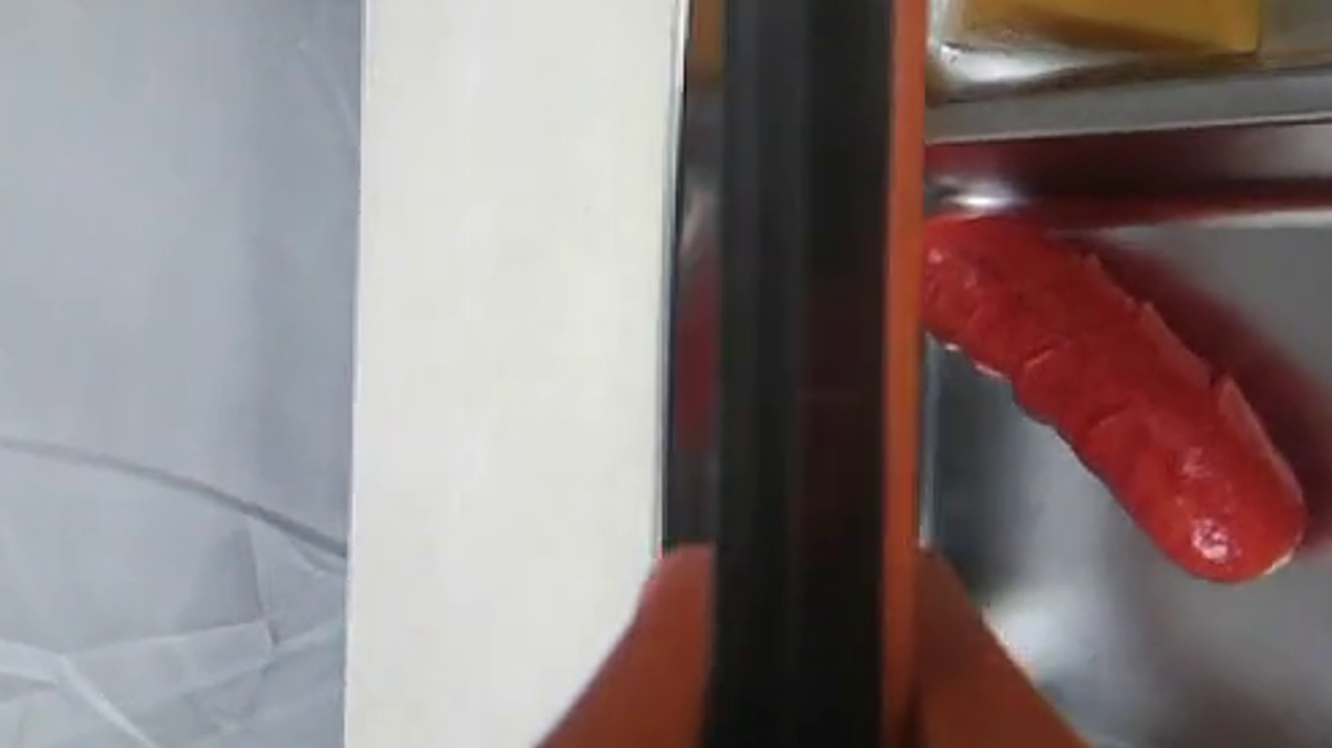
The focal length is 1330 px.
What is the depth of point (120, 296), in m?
0.463
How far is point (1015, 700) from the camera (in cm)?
9.0
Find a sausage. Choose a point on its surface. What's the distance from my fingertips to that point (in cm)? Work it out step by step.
Where the fingertips would meet: pixel (809, 658), depth ≈ 12.0 cm
Sausage: pixel (1032, 307), depth ≈ 23.6 cm
Forward = object depth - fingertip depth = 23.6 - 12.0 = 11.6 cm
Right of the fingertips ≈ 4.1 cm
Down from the fingertips ≈ -3.1 cm
Total distance = √(forward² + right² + down²) = √(11.6² + 4.1² + (-3.1)²) = 12.7 cm
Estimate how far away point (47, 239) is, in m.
0.447
